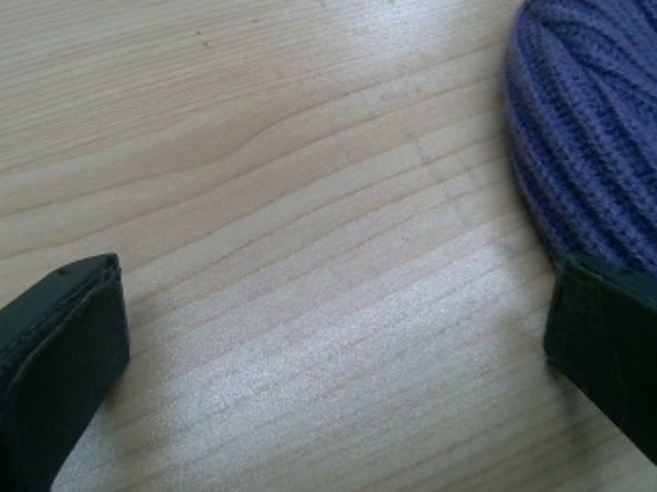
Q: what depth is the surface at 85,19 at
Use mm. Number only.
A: 143
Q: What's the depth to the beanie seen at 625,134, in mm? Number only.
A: 102
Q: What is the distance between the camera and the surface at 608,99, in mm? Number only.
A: 105
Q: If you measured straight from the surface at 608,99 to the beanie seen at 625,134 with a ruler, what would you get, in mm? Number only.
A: 9
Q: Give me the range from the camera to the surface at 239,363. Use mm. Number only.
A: 96
